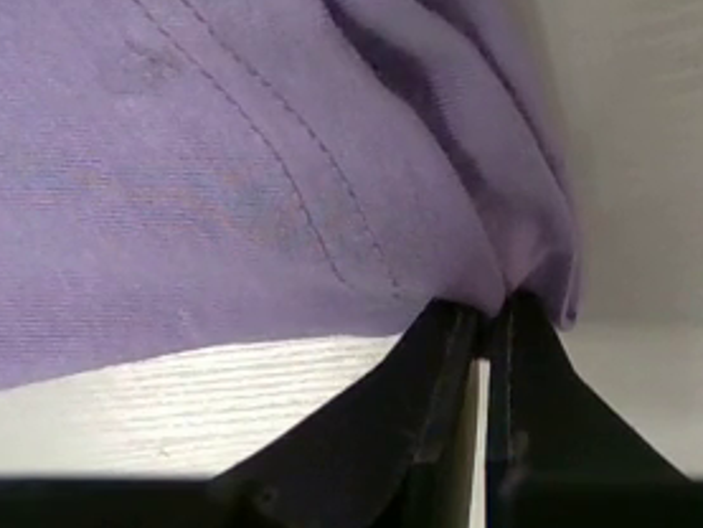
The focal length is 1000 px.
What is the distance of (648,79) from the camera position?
112 millimetres

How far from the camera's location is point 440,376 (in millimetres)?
108

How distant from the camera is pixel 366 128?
0.388 ft

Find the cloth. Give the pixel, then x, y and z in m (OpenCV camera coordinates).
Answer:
[49, 39], at (-0.033, -0.025, 0.115)

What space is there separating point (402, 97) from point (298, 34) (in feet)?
0.047

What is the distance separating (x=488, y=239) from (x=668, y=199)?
0.081 ft

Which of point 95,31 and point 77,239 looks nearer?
point 95,31

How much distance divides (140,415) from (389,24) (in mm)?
114

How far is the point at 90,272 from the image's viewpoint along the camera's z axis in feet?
0.488

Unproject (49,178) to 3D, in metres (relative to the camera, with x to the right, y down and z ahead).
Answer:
(-0.038, -0.011, 0.134)

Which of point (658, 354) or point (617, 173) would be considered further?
point (658, 354)

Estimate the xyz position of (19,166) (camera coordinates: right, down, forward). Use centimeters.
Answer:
(-4.1, -1.3, 13.4)

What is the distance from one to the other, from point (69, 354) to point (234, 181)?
0.054 m

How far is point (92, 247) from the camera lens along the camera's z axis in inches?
5.69

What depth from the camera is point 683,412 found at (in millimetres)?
167

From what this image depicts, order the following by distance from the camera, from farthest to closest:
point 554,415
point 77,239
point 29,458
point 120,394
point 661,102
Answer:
point 29,458, point 120,394, point 77,239, point 661,102, point 554,415

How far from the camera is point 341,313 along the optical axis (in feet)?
0.484

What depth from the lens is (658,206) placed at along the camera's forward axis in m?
0.129
